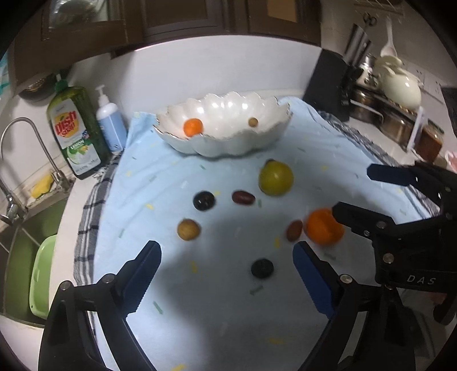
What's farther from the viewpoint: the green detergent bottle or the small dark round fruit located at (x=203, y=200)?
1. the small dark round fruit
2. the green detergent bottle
2
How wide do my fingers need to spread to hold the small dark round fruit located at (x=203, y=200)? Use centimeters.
3 cm
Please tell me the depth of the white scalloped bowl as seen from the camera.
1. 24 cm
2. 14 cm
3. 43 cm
3
